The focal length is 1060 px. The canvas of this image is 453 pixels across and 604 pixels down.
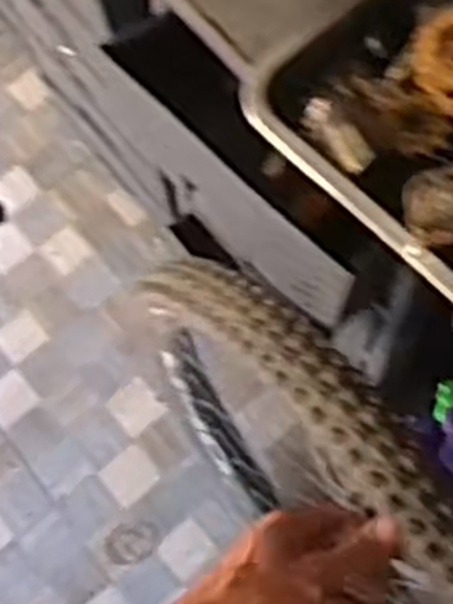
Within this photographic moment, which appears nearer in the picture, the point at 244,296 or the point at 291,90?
the point at 291,90

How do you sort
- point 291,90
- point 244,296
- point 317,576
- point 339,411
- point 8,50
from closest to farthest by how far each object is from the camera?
1. point 317,576
2. point 291,90
3. point 339,411
4. point 244,296
5. point 8,50

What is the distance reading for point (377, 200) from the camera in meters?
0.633

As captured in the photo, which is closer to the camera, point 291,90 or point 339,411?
point 291,90

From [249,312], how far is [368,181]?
31.5 cm

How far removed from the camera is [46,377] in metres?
1.557

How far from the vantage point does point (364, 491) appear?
2.785ft

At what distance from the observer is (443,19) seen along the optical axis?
65.3cm

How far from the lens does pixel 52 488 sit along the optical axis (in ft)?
5.140

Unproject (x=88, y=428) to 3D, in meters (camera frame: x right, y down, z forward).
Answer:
(-0.195, 0.179, 1.566)

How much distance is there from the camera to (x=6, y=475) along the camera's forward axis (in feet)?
5.109

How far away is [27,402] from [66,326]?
0.142 metres

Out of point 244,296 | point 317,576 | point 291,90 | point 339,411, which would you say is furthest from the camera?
point 244,296

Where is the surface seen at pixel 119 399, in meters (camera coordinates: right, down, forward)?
(-0.153, 0.139, 1.578)

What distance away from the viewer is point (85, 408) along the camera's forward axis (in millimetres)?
1541

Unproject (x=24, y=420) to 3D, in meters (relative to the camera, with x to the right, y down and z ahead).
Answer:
(-0.285, 0.165, 1.561)

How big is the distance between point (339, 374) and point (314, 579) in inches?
11.57

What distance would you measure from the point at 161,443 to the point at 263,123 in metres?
0.948

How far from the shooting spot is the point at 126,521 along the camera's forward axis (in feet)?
4.932

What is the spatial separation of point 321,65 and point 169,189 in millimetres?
715

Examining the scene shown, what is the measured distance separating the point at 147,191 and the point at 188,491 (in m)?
0.425

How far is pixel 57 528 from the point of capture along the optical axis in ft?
4.865

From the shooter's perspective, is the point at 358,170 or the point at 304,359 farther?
the point at 304,359
